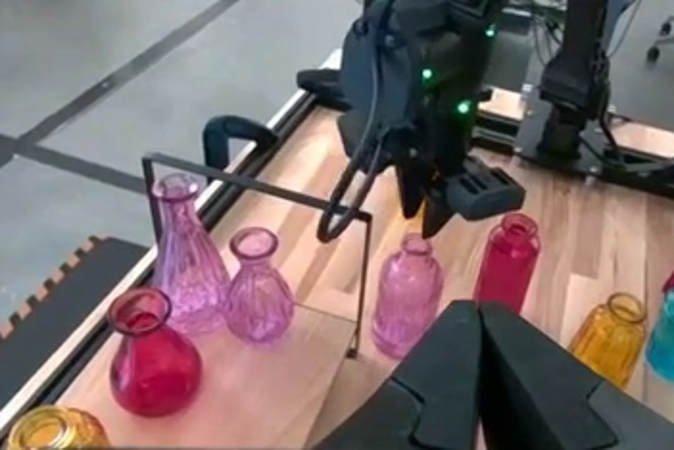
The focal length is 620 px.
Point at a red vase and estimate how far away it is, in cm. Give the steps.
Location: (156, 366)
Edges: (115, 353), (195, 351)
Apparent span = √((195 − 115)² + (353 − 351)²) = 80 px
True span ≈ 5.8 cm
Depth = focal length × true span ÷ apparent span = 620 × 5.8 ÷ 80 = 45.0 cm
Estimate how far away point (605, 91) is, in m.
0.81
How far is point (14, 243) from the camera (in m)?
1.77
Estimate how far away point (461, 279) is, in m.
0.70
